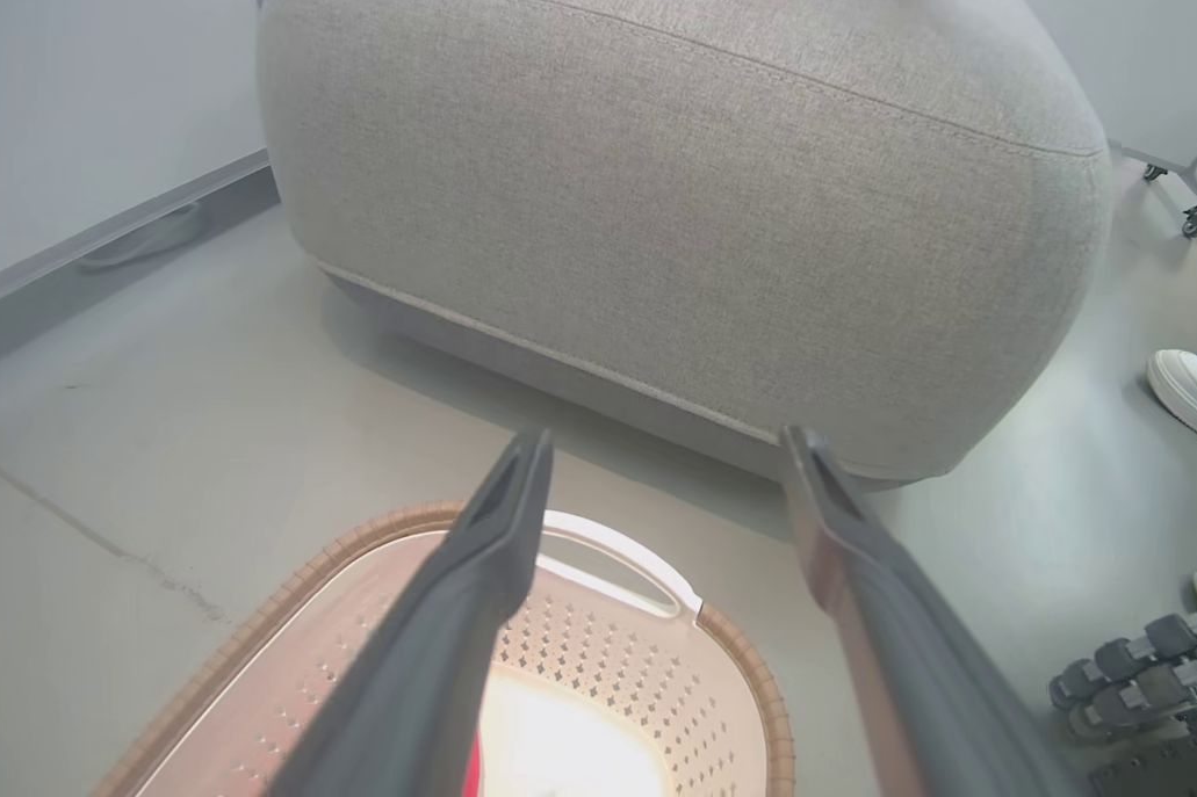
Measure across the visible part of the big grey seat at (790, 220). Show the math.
Real size ≈ 52.6 cm
Endpoints: (290, 220), (1108, 220)
Apparent size = 1108 - 290 = 818 px
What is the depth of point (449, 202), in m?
0.353
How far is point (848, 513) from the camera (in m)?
0.077
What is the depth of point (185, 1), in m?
0.492
